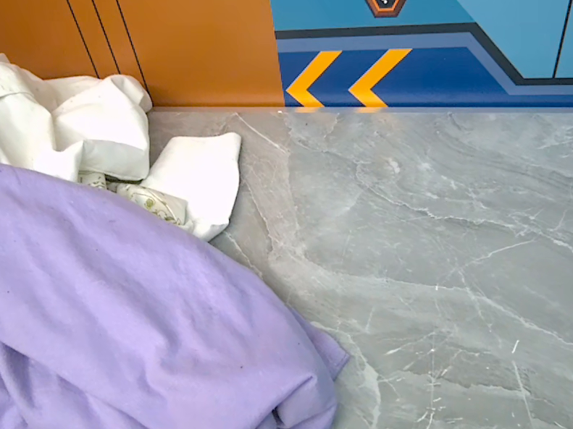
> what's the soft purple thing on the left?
a piece of fabric
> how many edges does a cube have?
a cube has twelve edges.
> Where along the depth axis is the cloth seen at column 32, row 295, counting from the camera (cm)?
about 34.8 cm
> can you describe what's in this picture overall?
some purple and white fabric is bunched up on the left side of a grey marble-look surface. the right side of the surface is mostly clear. along the back there's an orange-brown panel and a blue one with yellow-orange chevrons.
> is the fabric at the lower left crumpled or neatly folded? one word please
crumpled
